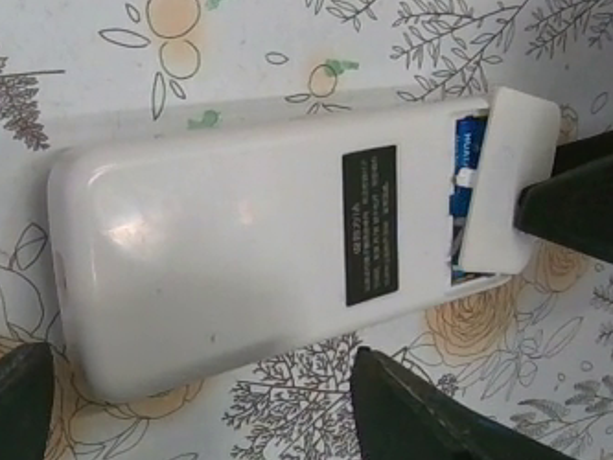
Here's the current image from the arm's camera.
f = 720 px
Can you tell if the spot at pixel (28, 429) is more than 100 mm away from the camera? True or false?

True.

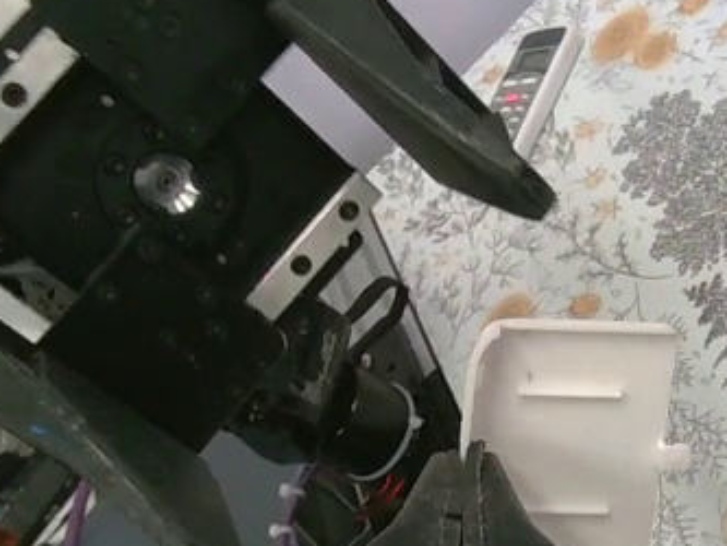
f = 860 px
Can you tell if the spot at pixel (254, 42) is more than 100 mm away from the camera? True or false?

True.

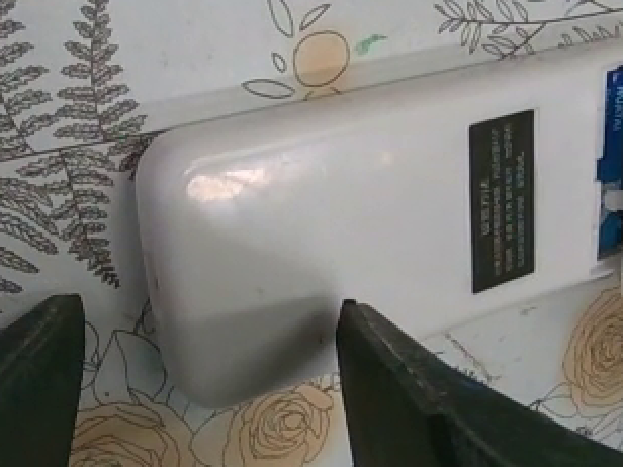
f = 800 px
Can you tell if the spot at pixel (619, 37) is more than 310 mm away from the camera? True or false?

False.

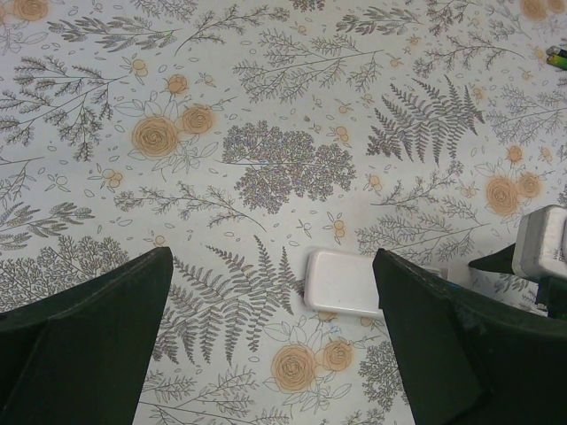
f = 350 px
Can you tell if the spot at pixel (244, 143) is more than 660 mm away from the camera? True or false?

False.

